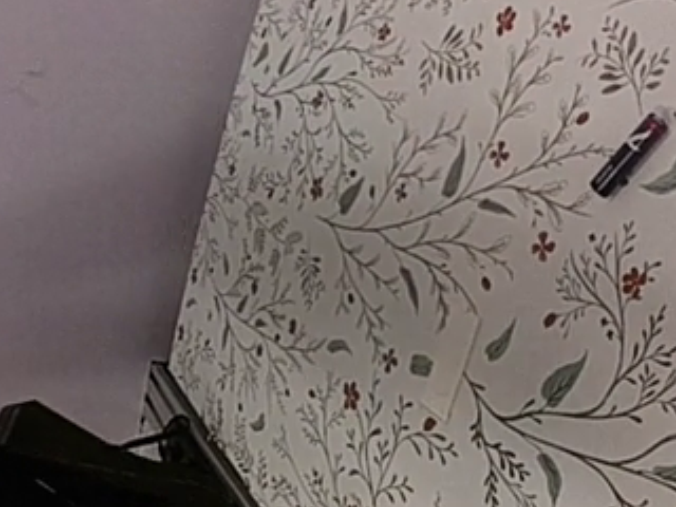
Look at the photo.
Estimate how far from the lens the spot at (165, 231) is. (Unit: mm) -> 780 mm.
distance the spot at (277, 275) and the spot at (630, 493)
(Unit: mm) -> 356 mm.
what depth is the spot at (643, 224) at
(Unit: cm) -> 28.8 cm.
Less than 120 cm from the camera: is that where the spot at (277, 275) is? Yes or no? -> Yes.
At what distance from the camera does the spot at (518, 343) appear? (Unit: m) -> 0.340 m.
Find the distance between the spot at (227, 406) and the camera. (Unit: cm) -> 62.3 cm.
